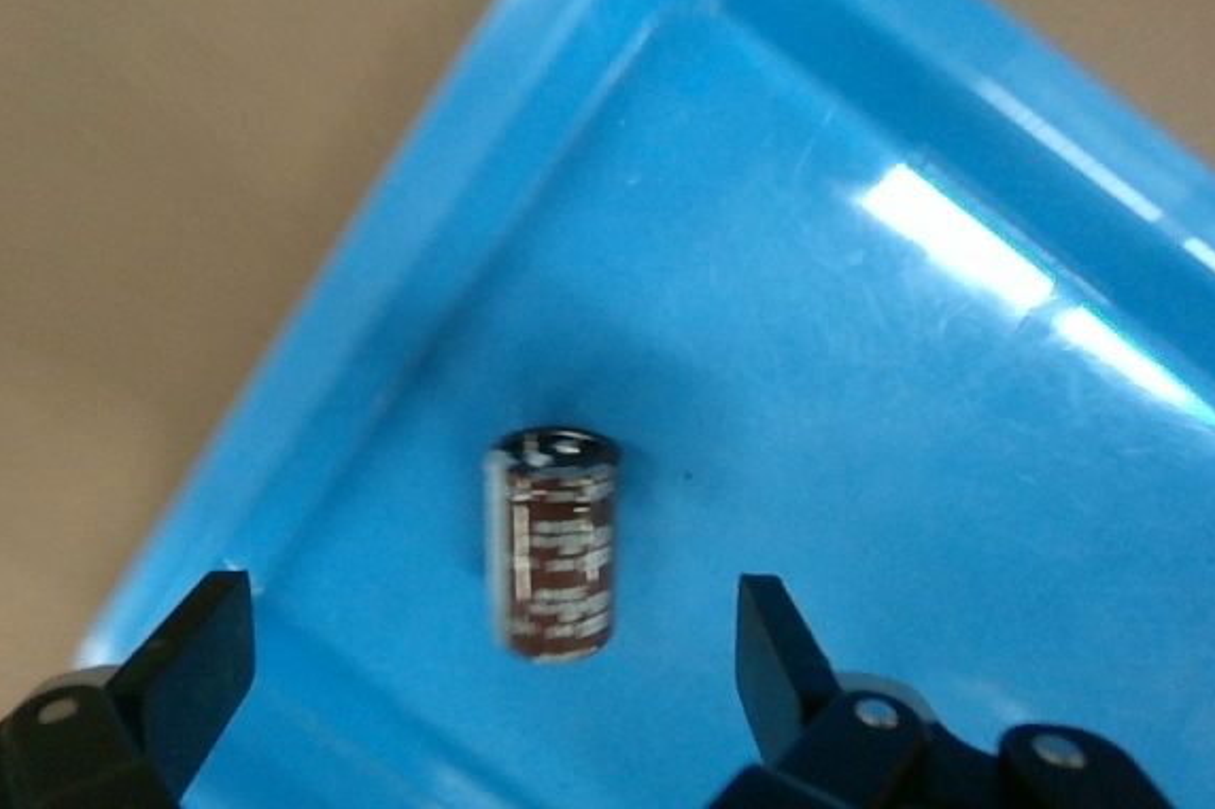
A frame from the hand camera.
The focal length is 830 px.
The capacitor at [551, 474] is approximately 1.1 inches in width.
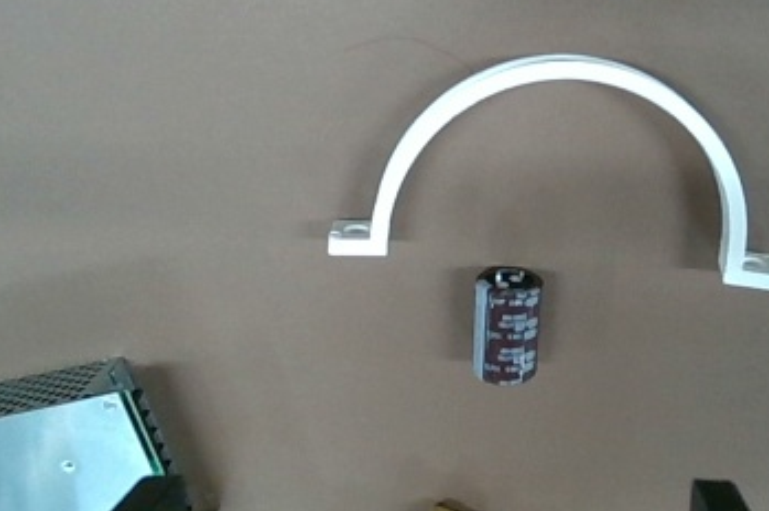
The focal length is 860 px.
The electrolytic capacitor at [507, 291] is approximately 1.1 inches in width.
